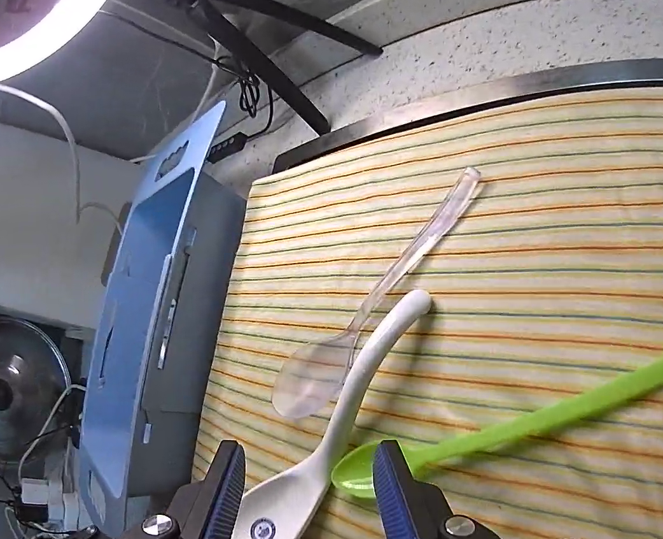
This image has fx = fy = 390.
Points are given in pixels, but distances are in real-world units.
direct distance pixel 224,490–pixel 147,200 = 345 millimetres
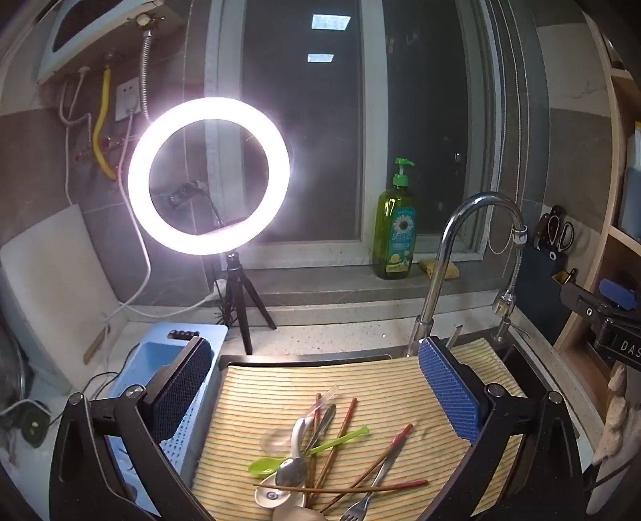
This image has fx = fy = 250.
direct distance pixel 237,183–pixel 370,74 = 415 millimetres
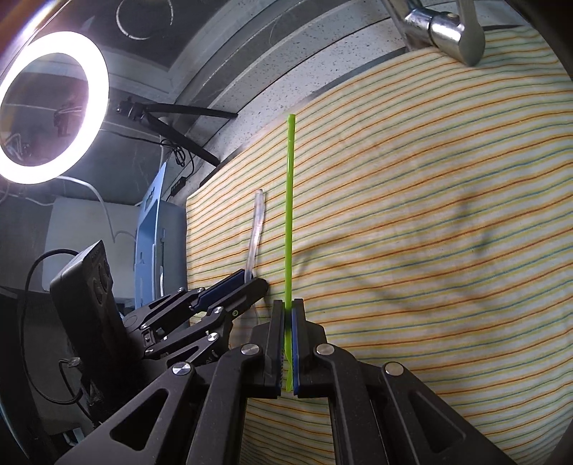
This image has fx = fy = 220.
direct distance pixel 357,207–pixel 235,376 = 120 millimetres
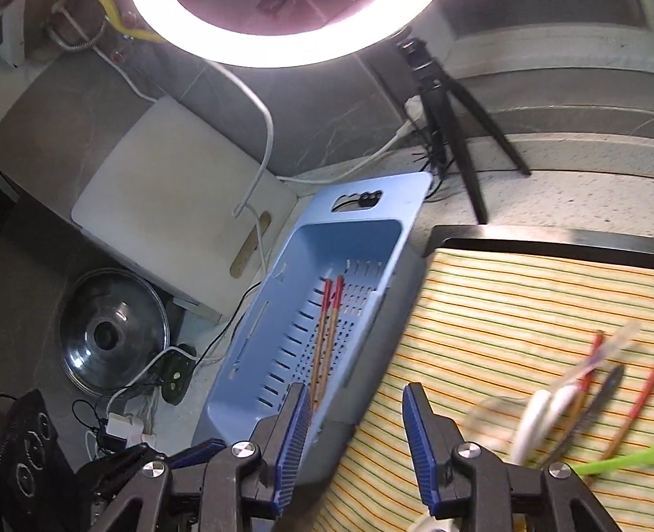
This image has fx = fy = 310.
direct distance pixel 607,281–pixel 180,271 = 565 millimetres
